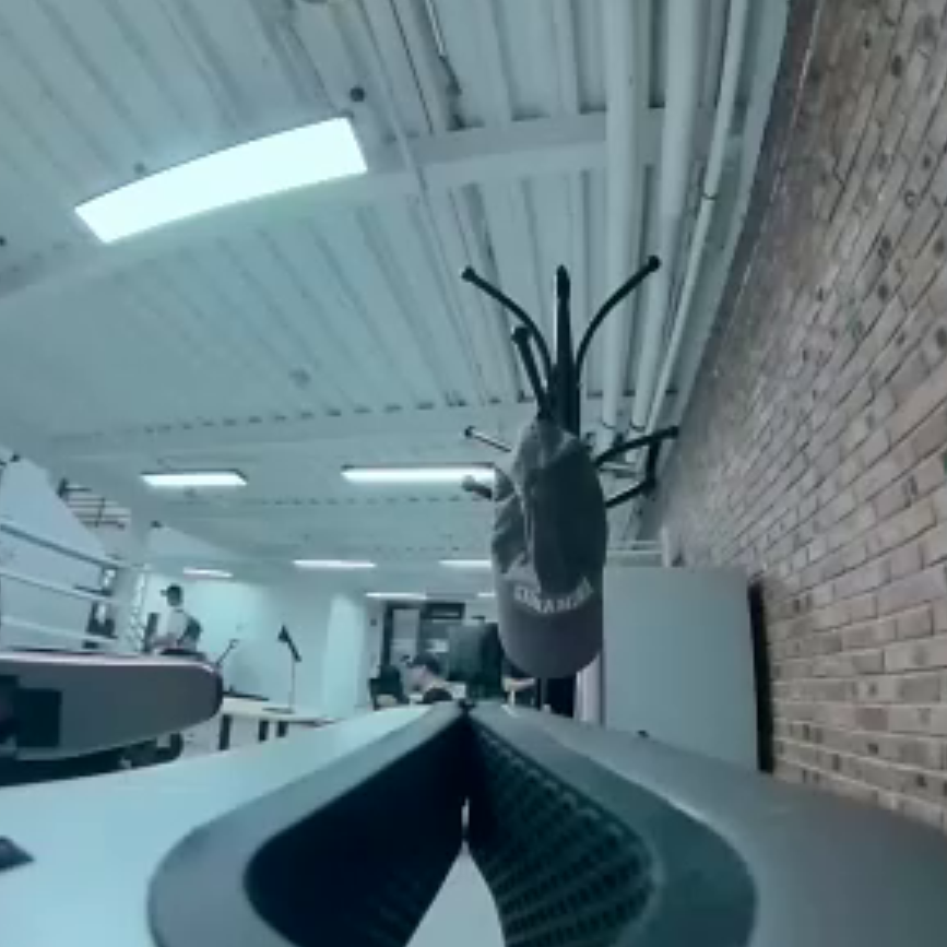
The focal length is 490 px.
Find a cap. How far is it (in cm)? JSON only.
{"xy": [548, 493], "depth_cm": 49.8}
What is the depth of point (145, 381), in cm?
328.5
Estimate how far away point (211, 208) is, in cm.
159.4
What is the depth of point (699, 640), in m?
1.497
